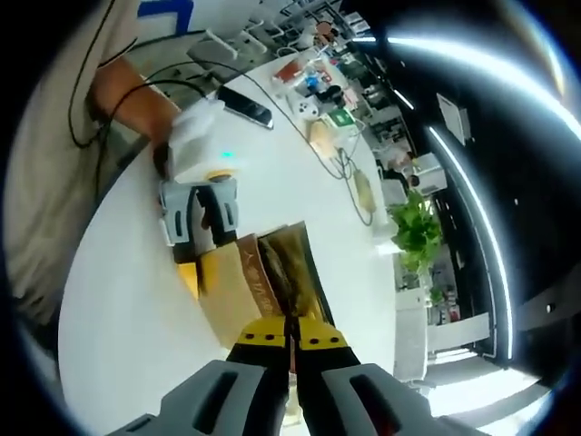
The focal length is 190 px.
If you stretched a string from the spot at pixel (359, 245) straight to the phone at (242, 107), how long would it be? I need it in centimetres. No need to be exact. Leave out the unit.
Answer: 57
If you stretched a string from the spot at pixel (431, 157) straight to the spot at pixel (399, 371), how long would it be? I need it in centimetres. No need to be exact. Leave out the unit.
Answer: 530
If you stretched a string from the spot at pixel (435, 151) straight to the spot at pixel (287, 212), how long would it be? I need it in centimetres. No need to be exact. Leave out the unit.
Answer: 557
